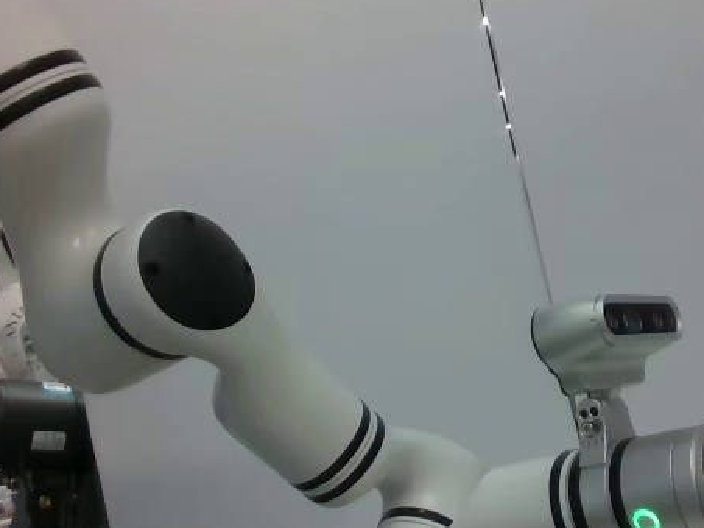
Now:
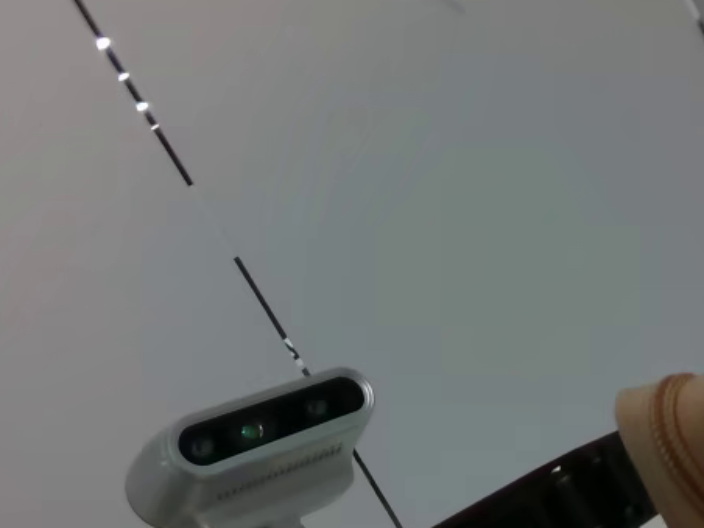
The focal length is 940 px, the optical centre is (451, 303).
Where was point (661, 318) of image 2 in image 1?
out of view
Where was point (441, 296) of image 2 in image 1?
[701, 319]
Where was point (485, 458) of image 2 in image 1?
hidden
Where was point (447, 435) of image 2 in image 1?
hidden
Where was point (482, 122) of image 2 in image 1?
out of view
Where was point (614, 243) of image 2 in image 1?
out of view
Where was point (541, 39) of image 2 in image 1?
out of view
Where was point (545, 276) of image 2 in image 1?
out of view
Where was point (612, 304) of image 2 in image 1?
out of view
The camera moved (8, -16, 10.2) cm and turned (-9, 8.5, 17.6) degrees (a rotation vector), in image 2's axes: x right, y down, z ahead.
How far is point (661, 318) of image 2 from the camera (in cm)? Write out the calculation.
Match in image 1: out of view, so can't triangulate
Depth by eye: about 79.1 cm
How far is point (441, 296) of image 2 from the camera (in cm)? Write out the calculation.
Match in image 1: (701, 319)
Lens distortion: small
With the camera's turn undone = (701, 319) rotated by (9, -8.5, -17.6) degrees = (532, 119)
Parallax in y = 119 - 296 = -177 px
Pixels from centre = 119 - 303 = -184 px
Depth = (focal length * move down - pixels from centre * move ahead) / parallax = (940 * (-16) - (-184) * 10.2) / (-177) = (-15040 - (-1876.8)) / (-177) = -13163.2 / (-177) = 74.4 cm
